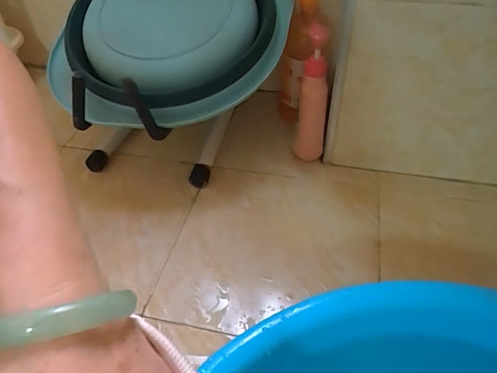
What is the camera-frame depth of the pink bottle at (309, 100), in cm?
65.4
